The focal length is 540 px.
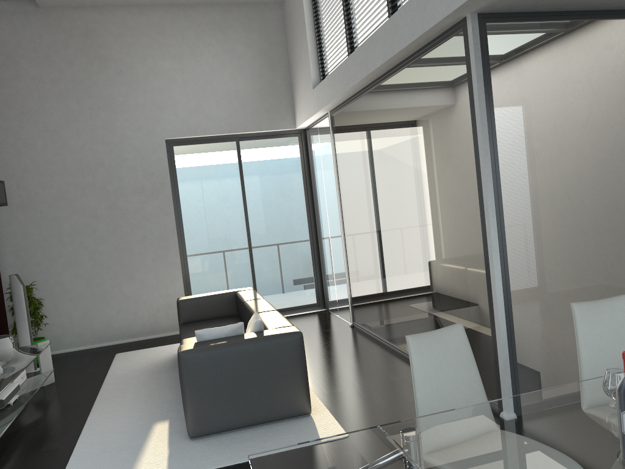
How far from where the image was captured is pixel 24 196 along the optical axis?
7016 mm

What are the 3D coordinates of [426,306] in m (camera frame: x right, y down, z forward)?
(0.99, 0.62, 4.68)

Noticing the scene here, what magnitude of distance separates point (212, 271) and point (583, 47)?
5.50 m

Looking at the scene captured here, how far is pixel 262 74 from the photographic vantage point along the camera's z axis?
304 inches

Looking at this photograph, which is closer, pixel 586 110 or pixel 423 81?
pixel 586 110

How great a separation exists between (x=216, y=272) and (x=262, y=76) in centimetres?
288

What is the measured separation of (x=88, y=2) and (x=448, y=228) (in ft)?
18.8

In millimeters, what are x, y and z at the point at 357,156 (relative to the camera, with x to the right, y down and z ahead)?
(496, -849, 5903)

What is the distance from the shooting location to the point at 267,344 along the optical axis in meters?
3.97

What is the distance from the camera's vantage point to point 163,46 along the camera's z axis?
7.39m

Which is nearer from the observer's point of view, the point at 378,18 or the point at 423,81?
the point at 423,81

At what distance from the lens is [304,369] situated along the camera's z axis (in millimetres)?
4043

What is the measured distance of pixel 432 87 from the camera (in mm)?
4110

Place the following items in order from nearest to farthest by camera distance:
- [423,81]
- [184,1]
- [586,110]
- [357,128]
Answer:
[586,110] < [423,81] < [357,128] < [184,1]

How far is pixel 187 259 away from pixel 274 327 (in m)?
3.70

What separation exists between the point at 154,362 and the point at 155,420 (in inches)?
73.3

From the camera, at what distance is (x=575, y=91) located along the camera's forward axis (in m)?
3.71

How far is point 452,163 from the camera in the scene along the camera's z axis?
396 centimetres

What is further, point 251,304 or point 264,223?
point 264,223

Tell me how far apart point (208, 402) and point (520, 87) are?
3.06 m

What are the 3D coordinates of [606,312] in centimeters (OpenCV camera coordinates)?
(146, 39, 269)

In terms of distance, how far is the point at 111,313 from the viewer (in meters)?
7.32

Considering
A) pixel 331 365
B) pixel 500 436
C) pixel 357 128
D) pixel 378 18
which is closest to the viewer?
pixel 500 436
